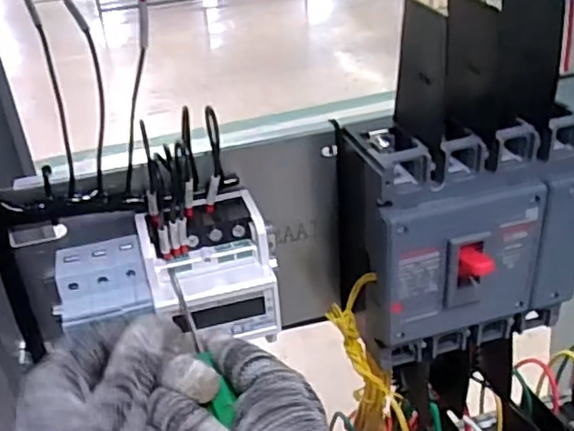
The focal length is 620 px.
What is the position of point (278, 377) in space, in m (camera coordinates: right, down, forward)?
(-0.004, 0.073, 0.281)

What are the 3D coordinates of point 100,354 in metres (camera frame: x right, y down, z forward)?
(-0.094, 0.070, 0.308)

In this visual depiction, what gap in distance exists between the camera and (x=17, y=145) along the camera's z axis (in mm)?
503

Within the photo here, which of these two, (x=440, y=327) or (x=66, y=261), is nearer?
(x=66, y=261)

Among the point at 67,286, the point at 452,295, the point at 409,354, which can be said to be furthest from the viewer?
the point at 409,354

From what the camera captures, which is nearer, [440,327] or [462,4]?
[462,4]

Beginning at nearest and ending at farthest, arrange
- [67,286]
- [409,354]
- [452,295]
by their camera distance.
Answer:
[67,286]
[452,295]
[409,354]

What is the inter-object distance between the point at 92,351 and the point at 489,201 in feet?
0.809

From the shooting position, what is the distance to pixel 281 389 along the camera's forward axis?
276mm

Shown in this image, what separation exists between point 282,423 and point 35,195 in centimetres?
21.4

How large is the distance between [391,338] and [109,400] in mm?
205

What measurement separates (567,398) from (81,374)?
1.688ft

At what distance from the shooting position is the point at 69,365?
294 millimetres

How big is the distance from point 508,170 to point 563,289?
10.9 cm

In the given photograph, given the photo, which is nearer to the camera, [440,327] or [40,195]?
[40,195]

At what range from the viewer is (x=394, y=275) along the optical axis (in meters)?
0.391

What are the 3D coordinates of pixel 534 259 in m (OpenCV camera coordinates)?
(0.162, 0.029, 0.418)

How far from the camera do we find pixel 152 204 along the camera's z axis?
384 mm

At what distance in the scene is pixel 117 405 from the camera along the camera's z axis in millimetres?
271

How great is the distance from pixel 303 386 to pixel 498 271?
0.622 ft

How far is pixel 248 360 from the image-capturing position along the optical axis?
0.299 meters

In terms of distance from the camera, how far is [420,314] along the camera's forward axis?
16.26 inches

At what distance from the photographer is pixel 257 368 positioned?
288 mm
